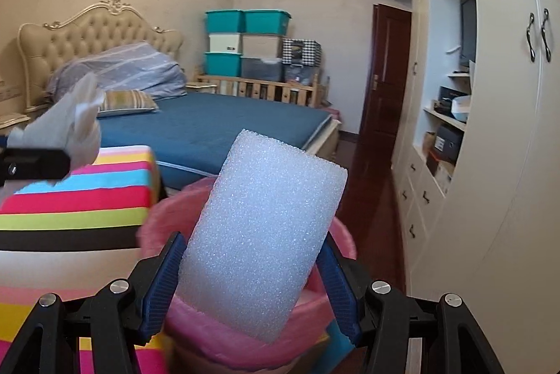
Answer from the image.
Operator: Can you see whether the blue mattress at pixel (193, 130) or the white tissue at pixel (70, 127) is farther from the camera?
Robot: blue mattress
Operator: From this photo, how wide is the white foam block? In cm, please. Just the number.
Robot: 5.1
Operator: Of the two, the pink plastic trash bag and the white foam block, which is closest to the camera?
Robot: white foam block
